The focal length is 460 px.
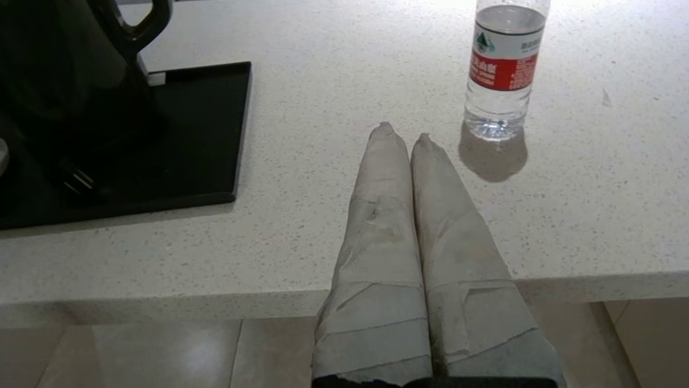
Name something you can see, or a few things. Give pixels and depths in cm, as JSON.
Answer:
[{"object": "bottle", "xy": [506, 48], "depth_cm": 38.6}]

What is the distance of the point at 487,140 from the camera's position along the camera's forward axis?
1.486ft

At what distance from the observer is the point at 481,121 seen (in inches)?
17.43

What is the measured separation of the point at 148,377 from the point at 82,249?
861 mm

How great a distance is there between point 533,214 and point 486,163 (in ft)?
0.240

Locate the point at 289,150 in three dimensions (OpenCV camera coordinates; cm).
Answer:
(-5.5, -4.5, 47.2)

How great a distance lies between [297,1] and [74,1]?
39.6 centimetres

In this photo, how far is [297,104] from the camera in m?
0.529

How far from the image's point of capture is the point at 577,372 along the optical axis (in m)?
1.000

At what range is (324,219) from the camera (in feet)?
1.314

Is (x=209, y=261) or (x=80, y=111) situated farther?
(x=80, y=111)

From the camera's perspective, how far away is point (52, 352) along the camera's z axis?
121.0cm

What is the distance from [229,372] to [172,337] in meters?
0.209

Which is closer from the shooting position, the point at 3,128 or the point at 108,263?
the point at 108,263

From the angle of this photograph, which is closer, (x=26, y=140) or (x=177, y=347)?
(x=26, y=140)

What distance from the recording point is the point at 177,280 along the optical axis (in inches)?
14.60

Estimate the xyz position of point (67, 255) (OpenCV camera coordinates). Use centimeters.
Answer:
(-23.6, 5.2, 40.1)

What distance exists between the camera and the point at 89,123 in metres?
0.459
